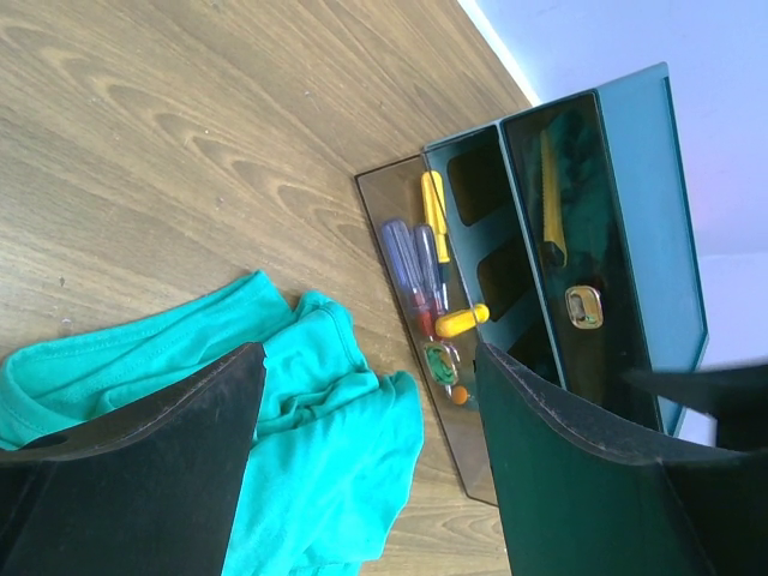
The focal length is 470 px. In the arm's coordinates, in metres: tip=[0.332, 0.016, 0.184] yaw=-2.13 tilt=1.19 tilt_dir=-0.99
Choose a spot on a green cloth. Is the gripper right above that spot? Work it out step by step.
Green cloth: pixel (340, 429)
Spot straight below the gripper: (165, 352)
Offset right in the image ≈ 0.086 m
Offset up in the image ≈ -0.045 m
Image right, in the arm's axes = (cos(yaw), sin(yaw)) = (cos(-2.13), sin(-2.13)) = (-0.531, -0.848)
Image up, in the arm's axes = (-sin(yaw), cos(yaw)) = (0.848, -0.531)
Move = offset right * image right + offset up * image up = 0.086 * (-0.531, -0.848) + (-0.045) * (0.848, -0.531) = (-0.084, -0.049) m
Target = tip + move = (0.332, 0.016) + (-0.084, -0.049) = (0.248, -0.033) m
Distance to move = sqrt((-0.084)^2 + (-0.049)^2) = 0.097 m
Lined up (within 0.02 m)? 0.097 >= 0.02, so no
